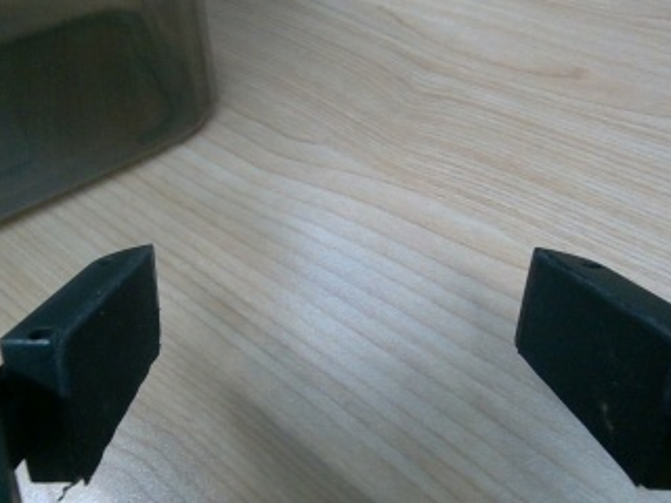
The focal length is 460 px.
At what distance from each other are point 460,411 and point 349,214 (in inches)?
2.73

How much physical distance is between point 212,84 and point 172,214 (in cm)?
7.0

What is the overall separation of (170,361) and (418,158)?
0.359 ft

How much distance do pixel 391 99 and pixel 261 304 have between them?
10.4 cm

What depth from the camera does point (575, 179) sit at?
0.16m

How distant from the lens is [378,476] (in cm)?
11.0

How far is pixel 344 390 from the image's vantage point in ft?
0.40

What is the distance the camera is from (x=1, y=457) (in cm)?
4.5

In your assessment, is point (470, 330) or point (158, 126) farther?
point (158, 126)

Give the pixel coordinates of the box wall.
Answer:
[59,116]

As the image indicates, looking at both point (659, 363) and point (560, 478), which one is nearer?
point (659, 363)

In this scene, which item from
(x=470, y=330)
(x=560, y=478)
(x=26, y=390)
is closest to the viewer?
(x=26, y=390)

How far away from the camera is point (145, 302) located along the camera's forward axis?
83 millimetres

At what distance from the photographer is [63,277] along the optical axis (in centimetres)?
14.0

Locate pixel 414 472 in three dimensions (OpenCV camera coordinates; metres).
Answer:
(0.019, 0.053, 0.111)

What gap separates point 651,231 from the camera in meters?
0.15

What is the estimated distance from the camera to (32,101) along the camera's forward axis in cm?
17.0

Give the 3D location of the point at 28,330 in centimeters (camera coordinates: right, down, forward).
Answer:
(-4.3, 1.1, 5.9)
